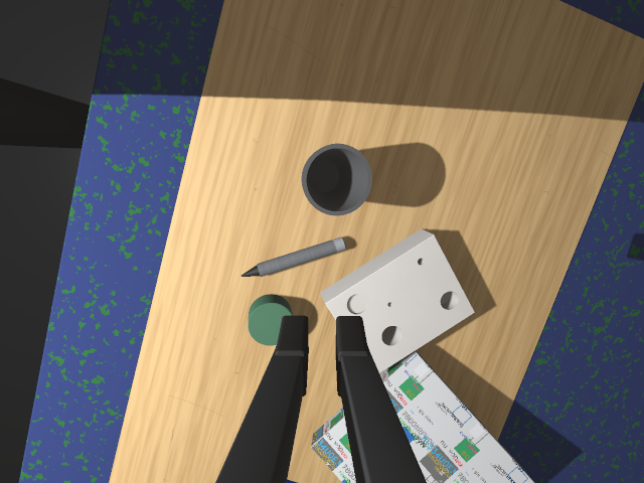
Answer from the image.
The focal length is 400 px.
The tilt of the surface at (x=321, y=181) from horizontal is 0 degrees.
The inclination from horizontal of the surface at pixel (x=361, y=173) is 84 degrees.
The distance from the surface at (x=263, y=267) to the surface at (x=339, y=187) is 9.8 centimetres.
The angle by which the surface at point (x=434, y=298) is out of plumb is 90 degrees.
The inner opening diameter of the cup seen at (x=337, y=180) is 4.6 centimetres.
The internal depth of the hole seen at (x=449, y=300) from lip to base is 1.6 centimetres.
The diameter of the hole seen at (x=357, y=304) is 2.0 centimetres.
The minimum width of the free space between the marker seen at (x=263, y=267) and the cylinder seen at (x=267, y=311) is 2.0 centimetres.
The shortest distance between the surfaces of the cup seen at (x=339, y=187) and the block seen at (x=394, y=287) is 7.1 centimetres.
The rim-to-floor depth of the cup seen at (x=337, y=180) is 6.6 centimetres.
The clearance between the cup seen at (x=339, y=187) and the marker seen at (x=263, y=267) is 3.9 centimetres.
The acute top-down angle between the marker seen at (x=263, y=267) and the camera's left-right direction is 16 degrees.
